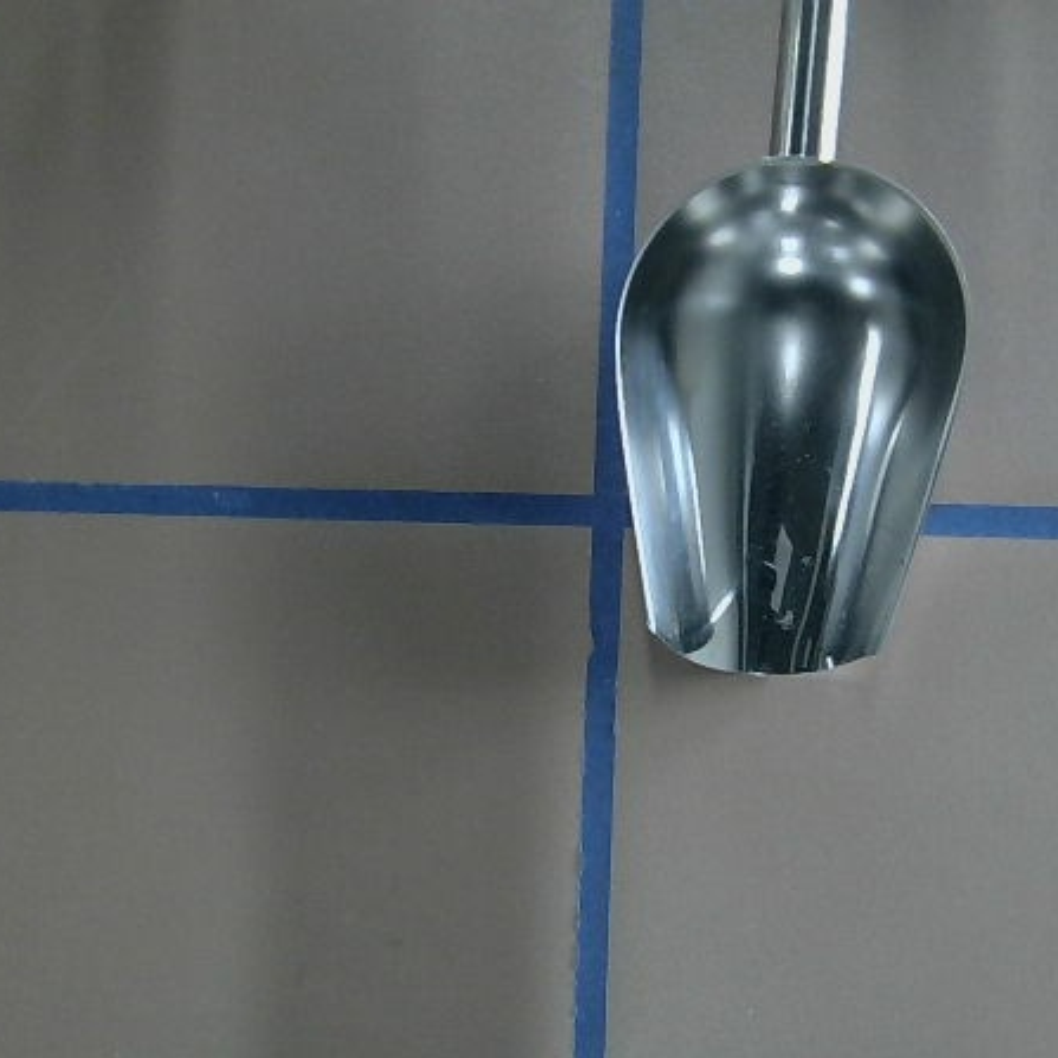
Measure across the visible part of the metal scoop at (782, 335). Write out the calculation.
Physical size ≈ 9.6 cm
Edge pixels: (619, 319), (965, 354)
Size in the image = sqrt((965 - 619)^2 + (354 - 319)^2) = 348 px
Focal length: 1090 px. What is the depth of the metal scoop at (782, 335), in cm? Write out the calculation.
Depth = focal length * physical size / size in the image = 1090 * 9.6 / 348 = 30.1 cm
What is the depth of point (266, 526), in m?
0.35
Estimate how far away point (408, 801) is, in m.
0.35
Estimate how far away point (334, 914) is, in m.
0.35
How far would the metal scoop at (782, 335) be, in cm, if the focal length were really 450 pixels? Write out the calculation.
Depth = focal length * physical size / size in the image = 450 * 9.6 / 348 = 12.4 cm
